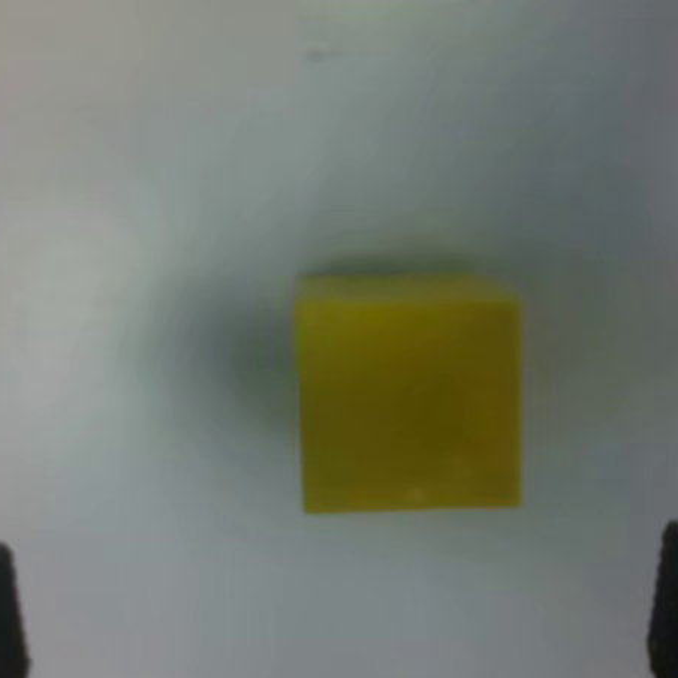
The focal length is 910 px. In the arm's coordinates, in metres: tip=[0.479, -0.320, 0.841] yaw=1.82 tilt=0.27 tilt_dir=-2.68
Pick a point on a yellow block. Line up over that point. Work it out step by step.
Yellow block: at (409, 361)
Spot straight below the gripper: (317, 487)
Error right in the image: about 0.016 m
Error up in the image: about 0.022 m
Image right, in the arm's axes = (cos(yaw), sin(yaw)) = (cos(1.82), sin(1.82)) = (-0.247, 0.969)
Image up, in the arm's axes = (-sin(yaw), cos(yaw)) = (-0.969, -0.247)
Move = error right * image right + error up * image up = 0.016 * (-0.247, 0.969) + 0.022 * (-0.969, -0.247) = (-0.025, 0.010) m
Goal = tip + move = (0.479, -0.320) + (-0.025, 0.010) = (0.454, -0.310) m
Length of the move = sqrt((-0.025)^2 + 0.010^2) = 0.027 m
Lined up before moving (within 0.02 m)? 0.027 >= 0.02, so no
